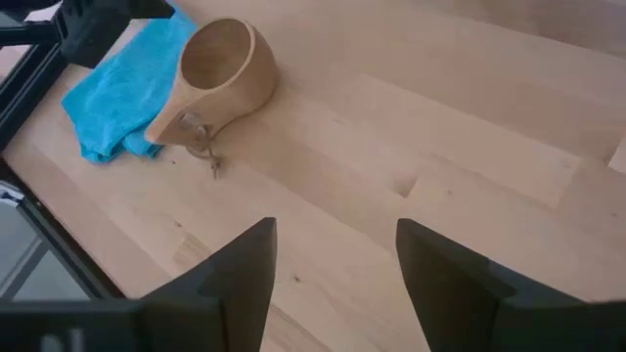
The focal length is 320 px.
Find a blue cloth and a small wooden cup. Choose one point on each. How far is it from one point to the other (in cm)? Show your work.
Blue cloth: at (113, 103), depth: about 42.7 cm
Small wooden cup: at (211, 62), depth: about 35.3 cm
Gap in the image plane: about 15.9 cm
Depth gap = 42.7 - 35.3 = 7.4 cm
Straight-line distance = sqrt(gap in the image plane^2 + depth gap^2) = sqrt(15.9^2 + 7.4^2) = 17.5 cm
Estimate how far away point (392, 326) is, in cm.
25.1
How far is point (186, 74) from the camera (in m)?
0.326
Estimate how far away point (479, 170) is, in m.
0.264
